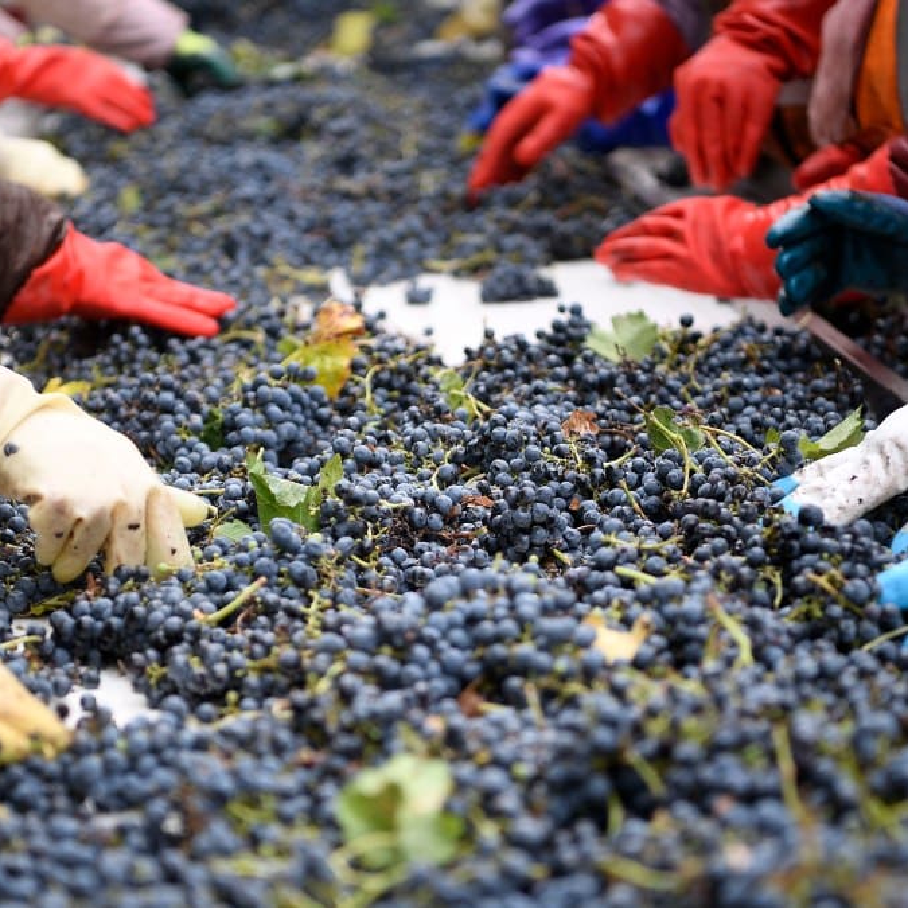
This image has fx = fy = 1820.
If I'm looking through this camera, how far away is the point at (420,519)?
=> 131.3 cm
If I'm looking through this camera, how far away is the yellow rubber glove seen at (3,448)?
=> 128.9 cm
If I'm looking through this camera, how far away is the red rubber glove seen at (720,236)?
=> 174.0 cm
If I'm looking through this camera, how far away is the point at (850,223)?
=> 158.4 cm
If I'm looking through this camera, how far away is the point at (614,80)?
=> 209.7 cm
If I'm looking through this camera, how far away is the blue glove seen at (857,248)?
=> 161.9 cm
